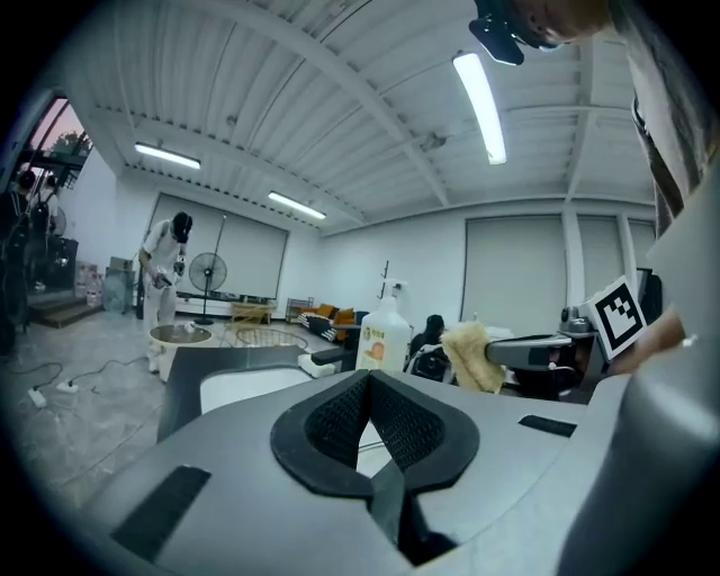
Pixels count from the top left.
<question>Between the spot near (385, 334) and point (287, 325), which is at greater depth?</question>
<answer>It would be point (287, 325).</answer>
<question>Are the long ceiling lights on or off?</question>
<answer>Switched on</answer>
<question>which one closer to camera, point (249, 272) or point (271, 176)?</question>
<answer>Point (271, 176) sits closer.</answer>
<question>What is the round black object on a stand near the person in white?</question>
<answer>It is a standing fan.</answer>
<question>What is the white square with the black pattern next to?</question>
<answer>It is next to a person's hand or arm, on the right side of the photo.</answer>
